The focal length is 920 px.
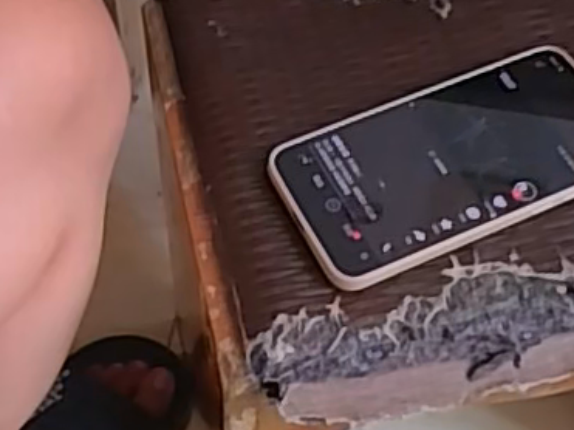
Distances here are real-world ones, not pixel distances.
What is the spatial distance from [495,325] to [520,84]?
127 mm

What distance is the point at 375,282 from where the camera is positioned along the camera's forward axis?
0.40 m

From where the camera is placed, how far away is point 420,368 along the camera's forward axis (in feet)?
1.38

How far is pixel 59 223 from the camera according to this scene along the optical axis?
1.297 ft

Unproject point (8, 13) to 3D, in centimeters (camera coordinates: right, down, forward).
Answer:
(-10.6, -7.7, 34.2)

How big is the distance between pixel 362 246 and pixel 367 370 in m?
0.05

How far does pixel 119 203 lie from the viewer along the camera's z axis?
0.93 meters

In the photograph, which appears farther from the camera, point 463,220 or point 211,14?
point 211,14

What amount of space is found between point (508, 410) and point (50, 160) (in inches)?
22.92

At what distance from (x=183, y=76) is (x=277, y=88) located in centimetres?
5.7

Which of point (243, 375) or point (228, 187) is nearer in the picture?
point (243, 375)

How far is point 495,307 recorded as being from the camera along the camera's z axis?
406 mm

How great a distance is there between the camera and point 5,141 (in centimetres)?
34.5

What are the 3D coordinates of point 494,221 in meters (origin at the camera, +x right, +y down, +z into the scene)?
(0.093, 0.003, 0.416)

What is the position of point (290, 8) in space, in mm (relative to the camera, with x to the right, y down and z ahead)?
(2, -111, 493)

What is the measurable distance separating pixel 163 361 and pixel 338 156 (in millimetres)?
431

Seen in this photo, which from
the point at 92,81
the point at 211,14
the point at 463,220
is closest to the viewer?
the point at 92,81

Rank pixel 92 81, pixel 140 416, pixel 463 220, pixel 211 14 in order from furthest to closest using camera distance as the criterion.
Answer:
pixel 140 416, pixel 211 14, pixel 463 220, pixel 92 81

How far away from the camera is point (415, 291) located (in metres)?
0.41

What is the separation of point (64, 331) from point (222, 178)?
0.12 metres

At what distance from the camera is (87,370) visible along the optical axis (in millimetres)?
798

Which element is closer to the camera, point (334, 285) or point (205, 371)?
point (334, 285)

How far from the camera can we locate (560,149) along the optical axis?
0.43 meters
